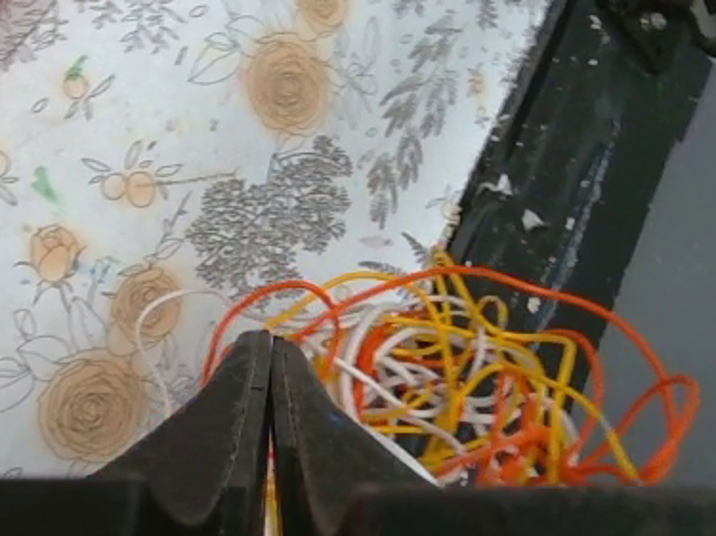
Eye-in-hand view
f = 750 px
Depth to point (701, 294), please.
About 20.5 in
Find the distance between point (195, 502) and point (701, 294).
About 20.1 in
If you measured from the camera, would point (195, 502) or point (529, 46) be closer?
Point (195, 502)
